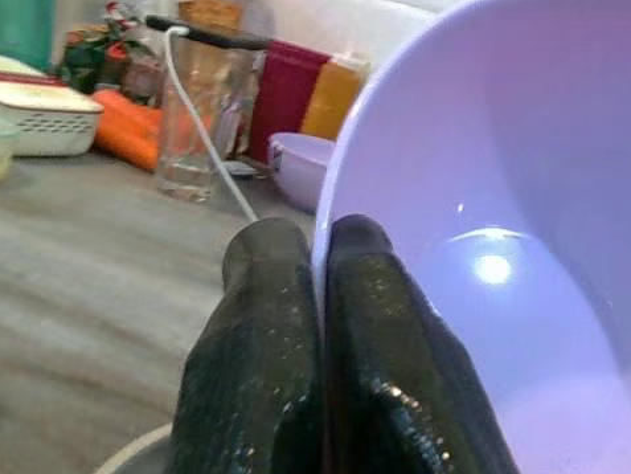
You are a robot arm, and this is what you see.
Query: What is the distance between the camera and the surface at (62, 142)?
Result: 20.3 inches
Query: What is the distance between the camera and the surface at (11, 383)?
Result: 9.3 inches
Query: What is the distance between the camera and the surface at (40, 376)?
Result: 9.7 inches
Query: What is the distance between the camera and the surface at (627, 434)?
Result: 5.5 inches
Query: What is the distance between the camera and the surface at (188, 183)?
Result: 20.8 inches
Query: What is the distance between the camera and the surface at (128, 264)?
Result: 14.7 inches
